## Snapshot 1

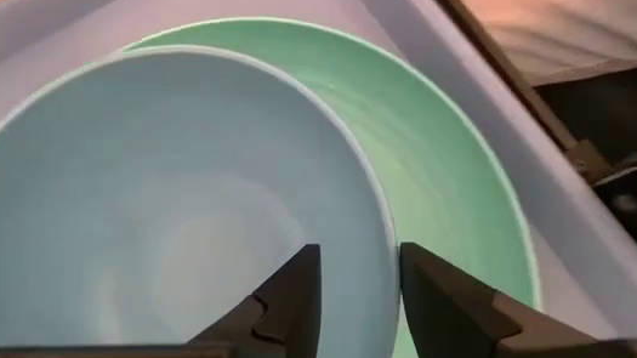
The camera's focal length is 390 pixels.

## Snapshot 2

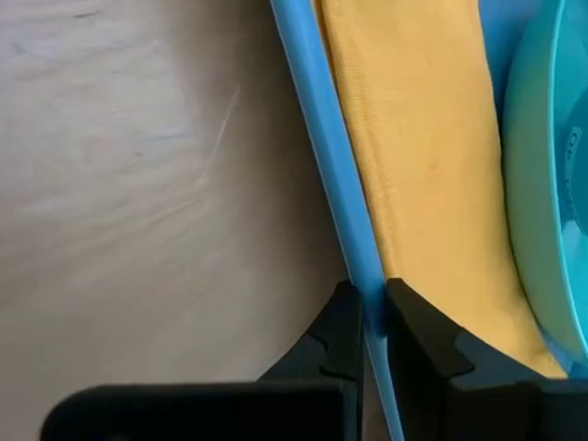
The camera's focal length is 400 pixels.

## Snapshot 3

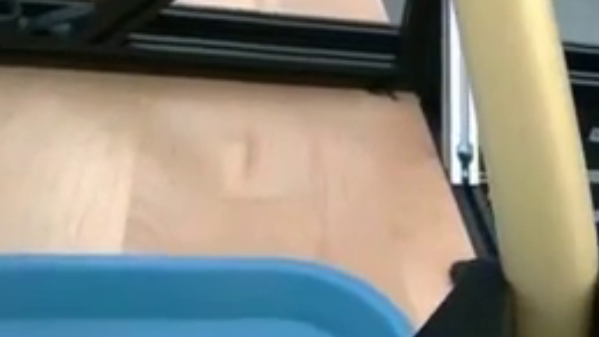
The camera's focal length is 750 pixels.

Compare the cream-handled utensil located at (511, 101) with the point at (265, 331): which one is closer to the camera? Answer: cream-handled utensil located at (511, 101)
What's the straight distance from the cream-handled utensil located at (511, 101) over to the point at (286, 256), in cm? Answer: 32.4
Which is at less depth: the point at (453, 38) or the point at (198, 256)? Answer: point at (198, 256)
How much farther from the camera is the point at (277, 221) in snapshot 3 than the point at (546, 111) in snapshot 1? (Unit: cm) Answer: 23.7
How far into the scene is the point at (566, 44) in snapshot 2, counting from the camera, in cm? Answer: 22.4
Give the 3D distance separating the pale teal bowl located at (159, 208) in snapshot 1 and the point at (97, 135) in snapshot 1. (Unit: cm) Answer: 3.3
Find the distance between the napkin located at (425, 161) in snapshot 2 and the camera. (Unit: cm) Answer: 14.3
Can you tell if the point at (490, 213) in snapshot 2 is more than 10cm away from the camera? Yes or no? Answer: Yes.
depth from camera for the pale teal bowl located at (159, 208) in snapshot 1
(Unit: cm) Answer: 14.5
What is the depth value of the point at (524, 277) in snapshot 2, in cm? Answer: 18.8
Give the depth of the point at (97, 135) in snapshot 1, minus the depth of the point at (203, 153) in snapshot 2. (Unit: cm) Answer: 2.8
